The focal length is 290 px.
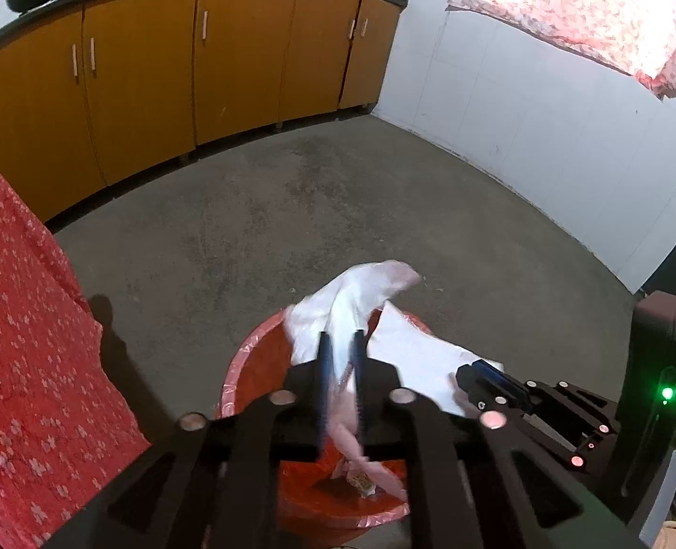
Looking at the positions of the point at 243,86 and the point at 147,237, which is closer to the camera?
the point at 147,237

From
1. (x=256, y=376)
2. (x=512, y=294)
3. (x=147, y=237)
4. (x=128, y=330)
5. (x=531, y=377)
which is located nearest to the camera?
(x=256, y=376)

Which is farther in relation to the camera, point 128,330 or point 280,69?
point 280,69

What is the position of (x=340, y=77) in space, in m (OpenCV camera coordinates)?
(0.007, -1.008, 1.257)

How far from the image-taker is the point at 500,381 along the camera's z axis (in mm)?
155

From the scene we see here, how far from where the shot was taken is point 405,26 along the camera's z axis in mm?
1191

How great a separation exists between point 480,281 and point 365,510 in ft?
2.57

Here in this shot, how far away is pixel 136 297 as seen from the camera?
2.021 feet

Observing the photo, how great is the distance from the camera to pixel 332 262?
0.80 metres

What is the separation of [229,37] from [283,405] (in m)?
1.15

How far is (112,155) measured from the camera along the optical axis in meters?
0.71

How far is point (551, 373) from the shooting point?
659mm

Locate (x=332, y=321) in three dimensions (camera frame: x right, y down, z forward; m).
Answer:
(-0.003, 0.022, 0.134)

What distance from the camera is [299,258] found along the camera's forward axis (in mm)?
788

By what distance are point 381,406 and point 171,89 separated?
109.2 centimetres

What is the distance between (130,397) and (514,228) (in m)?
1.44

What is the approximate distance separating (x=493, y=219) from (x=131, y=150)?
143.9 centimetres

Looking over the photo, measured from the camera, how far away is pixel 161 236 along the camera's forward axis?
0.76 m

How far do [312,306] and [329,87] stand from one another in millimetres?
1465

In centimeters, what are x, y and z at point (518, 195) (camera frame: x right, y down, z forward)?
(98.3, -42.6, 134.1)

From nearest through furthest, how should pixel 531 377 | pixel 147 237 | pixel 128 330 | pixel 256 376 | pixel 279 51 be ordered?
pixel 256 376, pixel 128 330, pixel 531 377, pixel 147 237, pixel 279 51

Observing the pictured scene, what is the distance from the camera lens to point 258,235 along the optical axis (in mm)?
820

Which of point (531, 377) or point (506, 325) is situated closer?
point (531, 377)
